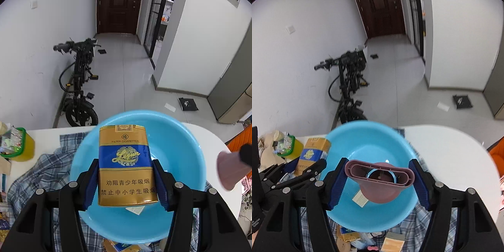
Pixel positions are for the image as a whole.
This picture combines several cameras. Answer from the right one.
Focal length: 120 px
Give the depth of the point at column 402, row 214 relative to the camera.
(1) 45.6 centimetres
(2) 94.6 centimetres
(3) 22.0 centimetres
(3)
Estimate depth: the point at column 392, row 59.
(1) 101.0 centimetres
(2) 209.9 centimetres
(2)
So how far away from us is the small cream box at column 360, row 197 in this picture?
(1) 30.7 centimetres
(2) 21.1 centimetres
(1)
